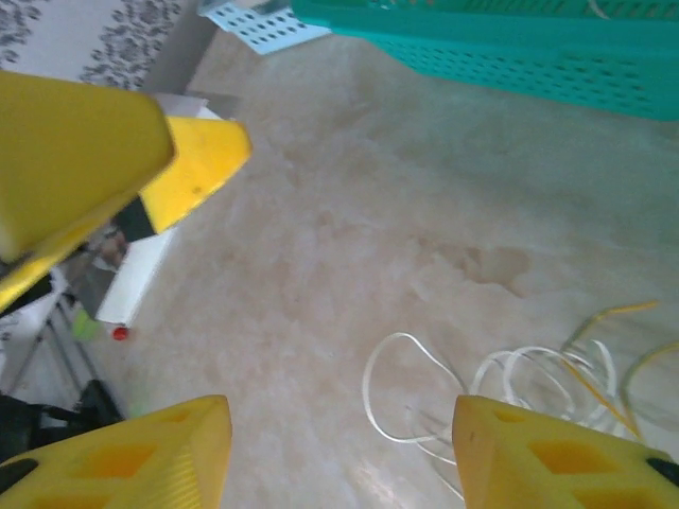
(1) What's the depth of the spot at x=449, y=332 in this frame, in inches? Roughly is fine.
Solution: It's 10 in away.
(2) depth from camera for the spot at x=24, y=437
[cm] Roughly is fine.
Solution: About 34 cm.
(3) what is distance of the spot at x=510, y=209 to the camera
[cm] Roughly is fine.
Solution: Roughly 25 cm.
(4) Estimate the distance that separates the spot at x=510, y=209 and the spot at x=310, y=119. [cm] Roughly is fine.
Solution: Around 22 cm.
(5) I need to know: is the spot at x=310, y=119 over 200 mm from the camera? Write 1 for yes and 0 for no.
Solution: 1
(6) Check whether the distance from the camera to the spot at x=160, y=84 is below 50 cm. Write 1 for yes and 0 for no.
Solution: 0
